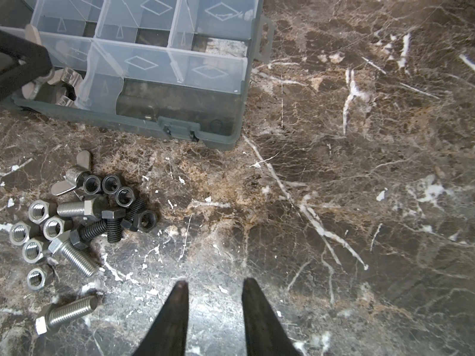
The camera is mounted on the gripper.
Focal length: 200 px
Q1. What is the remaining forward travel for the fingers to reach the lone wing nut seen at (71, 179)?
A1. Approx. 13.2 cm.

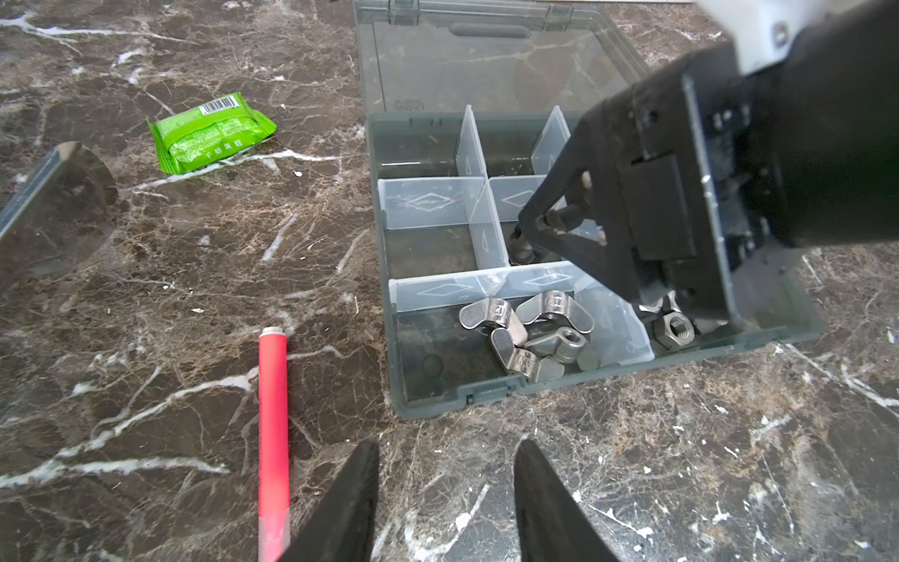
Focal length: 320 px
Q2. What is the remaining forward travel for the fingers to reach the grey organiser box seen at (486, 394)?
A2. Approx. 6.6 cm.

